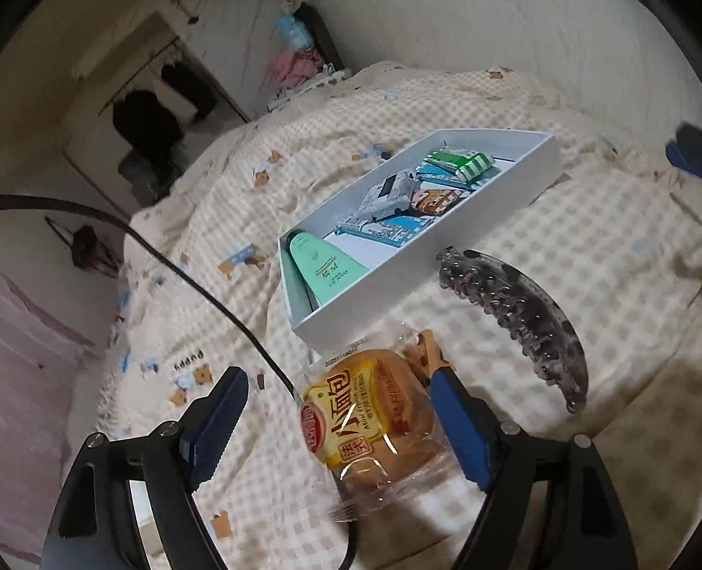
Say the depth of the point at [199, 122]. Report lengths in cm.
195.8 centimeters

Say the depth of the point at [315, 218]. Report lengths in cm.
34.5 centimeters

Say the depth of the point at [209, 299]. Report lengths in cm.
39.8 centimeters

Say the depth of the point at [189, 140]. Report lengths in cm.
203.6 centimeters

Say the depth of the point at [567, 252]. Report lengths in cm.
14.0 centimeters

